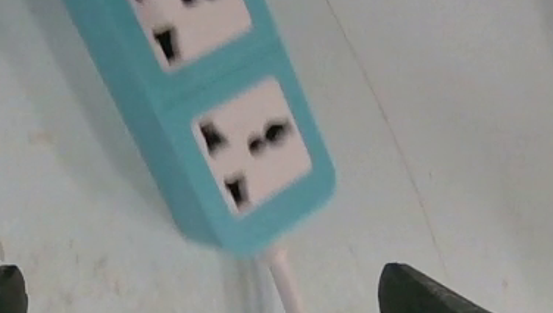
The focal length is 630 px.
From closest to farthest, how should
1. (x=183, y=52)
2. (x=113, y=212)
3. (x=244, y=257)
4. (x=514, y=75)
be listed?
(x=183, y=52), (x=113, y=212), (x=244, y=257), (x=514, y=75)

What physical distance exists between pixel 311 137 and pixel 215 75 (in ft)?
0.13

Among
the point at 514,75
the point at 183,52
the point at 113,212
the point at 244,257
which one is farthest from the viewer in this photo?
the point at 514,75

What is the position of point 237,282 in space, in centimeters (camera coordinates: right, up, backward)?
(-1.5, -4.7, -23.3)

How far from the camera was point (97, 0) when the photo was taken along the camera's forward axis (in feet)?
0.57

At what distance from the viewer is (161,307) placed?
0.712ft

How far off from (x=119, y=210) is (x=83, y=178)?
0.055 feet

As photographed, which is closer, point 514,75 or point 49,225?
point 49,225

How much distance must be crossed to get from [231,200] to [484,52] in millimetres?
157

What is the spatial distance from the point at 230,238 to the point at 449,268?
5.28 inches

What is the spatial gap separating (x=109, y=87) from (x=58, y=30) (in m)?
0.02

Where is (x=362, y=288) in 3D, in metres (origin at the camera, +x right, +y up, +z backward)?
(0.035, -0.055, -0.265)

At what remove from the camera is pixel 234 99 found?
0.643 ft

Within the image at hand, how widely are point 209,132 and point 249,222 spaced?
0.103ft

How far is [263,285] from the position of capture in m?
0.24

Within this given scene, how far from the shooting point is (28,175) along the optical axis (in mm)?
192

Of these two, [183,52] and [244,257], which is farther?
[244,257]

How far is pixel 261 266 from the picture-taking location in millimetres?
239

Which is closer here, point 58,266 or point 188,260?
point 58,266

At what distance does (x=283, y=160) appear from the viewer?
20.6 centimetres

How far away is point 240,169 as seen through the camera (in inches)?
7.78

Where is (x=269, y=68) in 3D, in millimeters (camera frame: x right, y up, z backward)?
(-3, 27, -202)

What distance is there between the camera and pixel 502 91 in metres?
0.30
